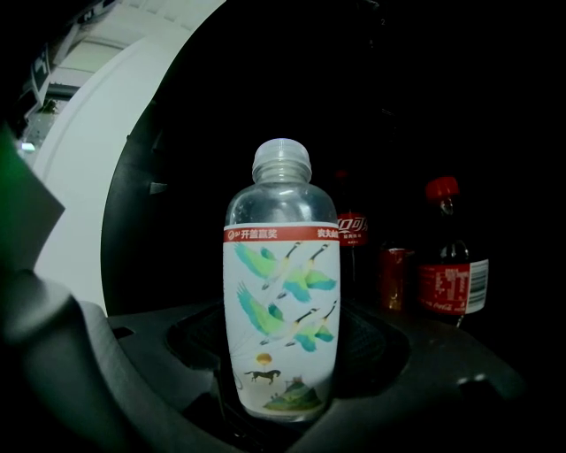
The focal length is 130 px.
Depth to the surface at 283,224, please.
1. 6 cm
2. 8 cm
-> 1.
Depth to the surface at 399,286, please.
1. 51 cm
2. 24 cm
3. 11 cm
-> 3.
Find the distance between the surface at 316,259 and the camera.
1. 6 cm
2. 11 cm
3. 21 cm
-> 1.
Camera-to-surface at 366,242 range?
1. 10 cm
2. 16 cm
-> 2.
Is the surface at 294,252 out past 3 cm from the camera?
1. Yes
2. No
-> 1.
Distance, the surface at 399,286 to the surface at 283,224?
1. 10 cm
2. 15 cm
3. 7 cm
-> 2.
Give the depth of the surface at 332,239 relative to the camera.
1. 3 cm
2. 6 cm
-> 2.
